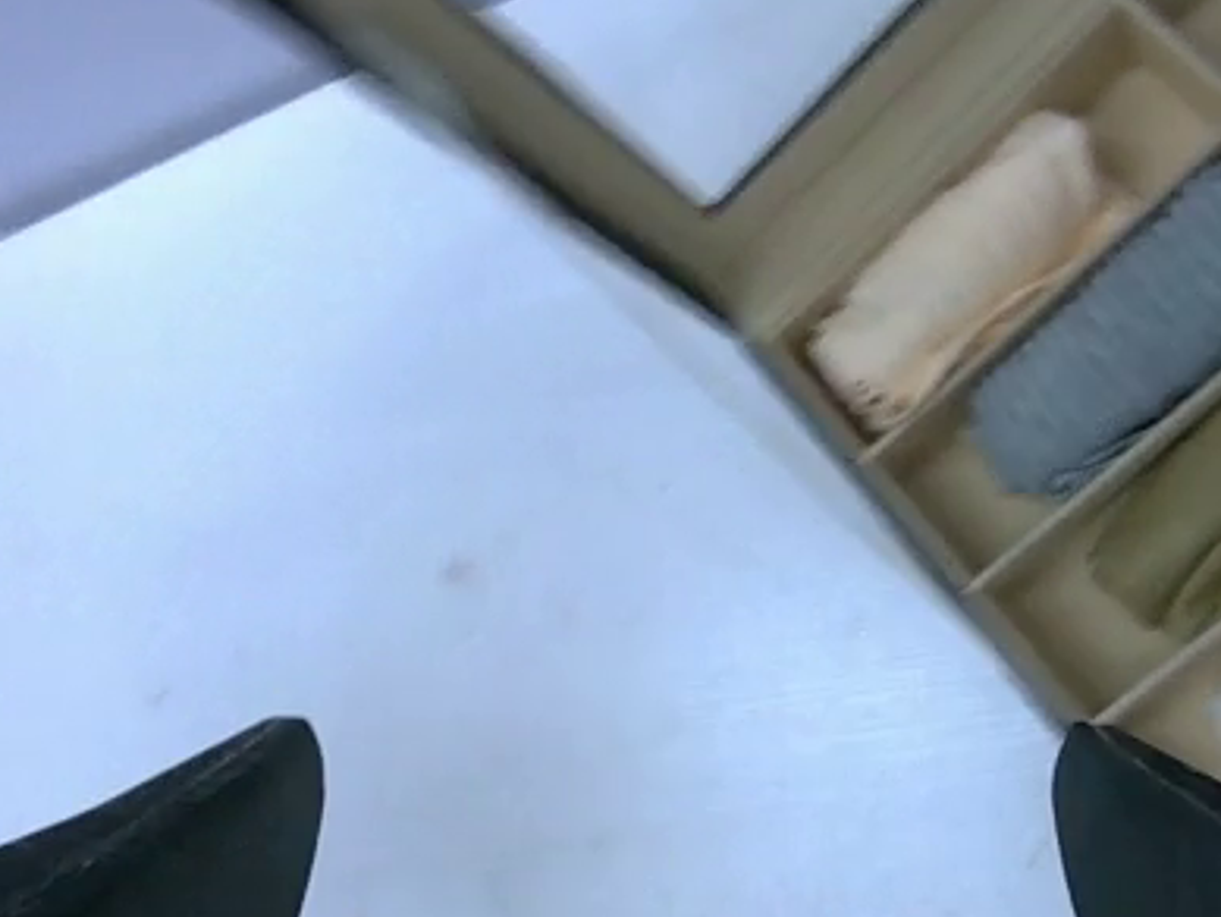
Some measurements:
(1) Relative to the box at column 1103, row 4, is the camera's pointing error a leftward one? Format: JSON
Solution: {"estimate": "yes"}
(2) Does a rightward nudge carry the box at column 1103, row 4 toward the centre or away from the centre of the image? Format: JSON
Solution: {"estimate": "away from the centre"}
